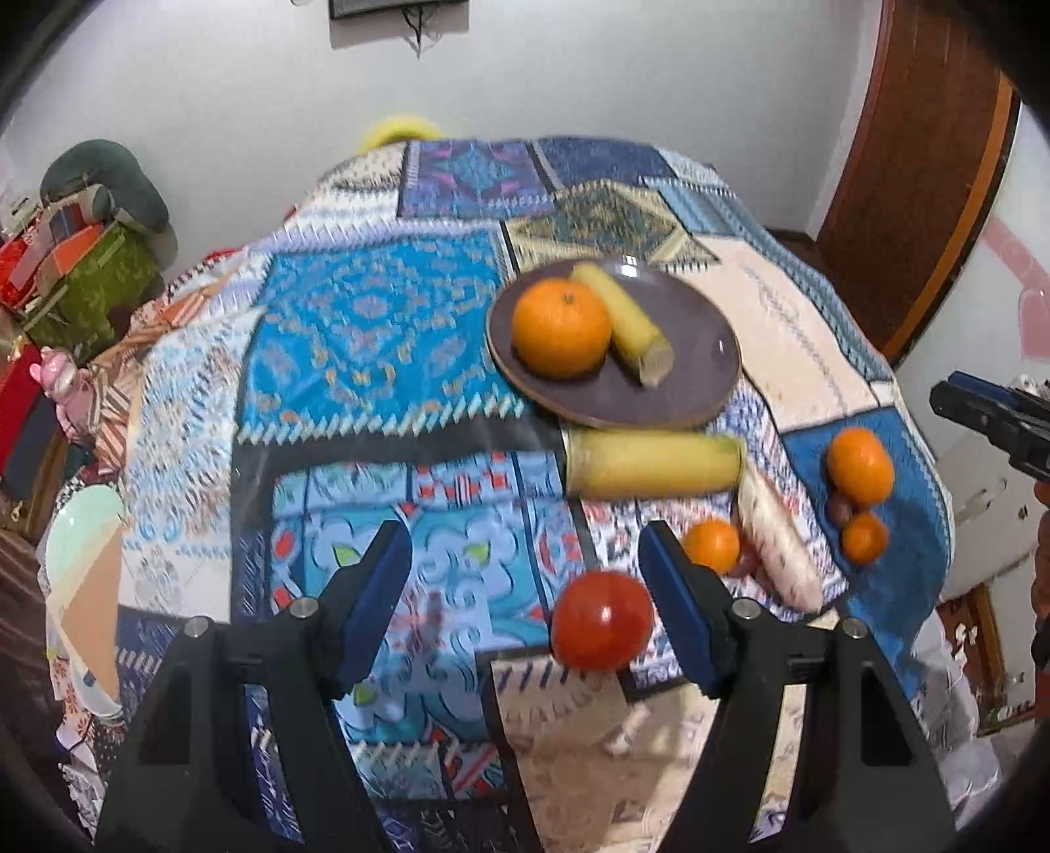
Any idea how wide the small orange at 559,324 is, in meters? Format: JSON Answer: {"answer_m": 0.065}
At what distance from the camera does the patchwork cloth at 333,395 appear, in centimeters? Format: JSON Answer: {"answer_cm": 25.3}
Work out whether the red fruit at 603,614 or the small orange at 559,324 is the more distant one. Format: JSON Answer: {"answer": "small orange"}
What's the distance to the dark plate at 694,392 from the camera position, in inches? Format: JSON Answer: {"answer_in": 10.4}
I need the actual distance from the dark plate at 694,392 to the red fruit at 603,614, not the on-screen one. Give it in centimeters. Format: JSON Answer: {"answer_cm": 17.6}
